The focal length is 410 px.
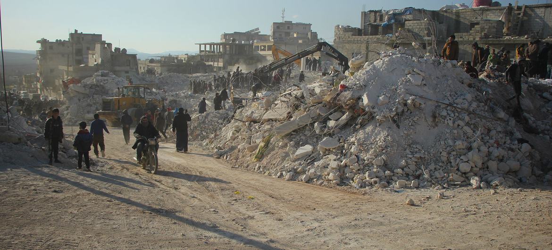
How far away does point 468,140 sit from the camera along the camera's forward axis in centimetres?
808

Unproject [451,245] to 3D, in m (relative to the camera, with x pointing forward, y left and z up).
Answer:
(4.97, -2.13, -1.47)

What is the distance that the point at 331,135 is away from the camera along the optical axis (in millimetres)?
9008

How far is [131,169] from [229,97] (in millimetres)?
13898

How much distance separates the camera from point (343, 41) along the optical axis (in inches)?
1236

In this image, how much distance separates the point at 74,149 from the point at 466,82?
9.48m

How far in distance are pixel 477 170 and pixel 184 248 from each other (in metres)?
5.67

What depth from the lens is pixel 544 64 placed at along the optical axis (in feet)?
44.5

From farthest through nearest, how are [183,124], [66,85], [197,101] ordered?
[66,85] > [197,101] > [183,124]

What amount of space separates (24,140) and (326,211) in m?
6.68

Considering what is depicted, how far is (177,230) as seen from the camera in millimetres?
5309

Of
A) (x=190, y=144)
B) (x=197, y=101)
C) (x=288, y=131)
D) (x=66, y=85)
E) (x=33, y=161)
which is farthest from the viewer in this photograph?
(x=66, y=85)

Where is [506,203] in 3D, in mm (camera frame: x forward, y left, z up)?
(6402, -3619, -1231)

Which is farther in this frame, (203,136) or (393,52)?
(203,136)

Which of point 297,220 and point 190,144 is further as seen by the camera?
point 190,144

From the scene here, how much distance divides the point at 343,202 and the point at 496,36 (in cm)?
2109

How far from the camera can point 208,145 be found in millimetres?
13055

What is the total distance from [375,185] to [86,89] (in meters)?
24.4

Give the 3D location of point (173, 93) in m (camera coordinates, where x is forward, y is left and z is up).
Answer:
(32.75, 8.19, 2.55)

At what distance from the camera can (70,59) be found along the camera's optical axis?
5775 centimetres

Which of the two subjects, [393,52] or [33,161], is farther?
[393,52]

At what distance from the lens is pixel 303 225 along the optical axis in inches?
225

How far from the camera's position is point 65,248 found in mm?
4535
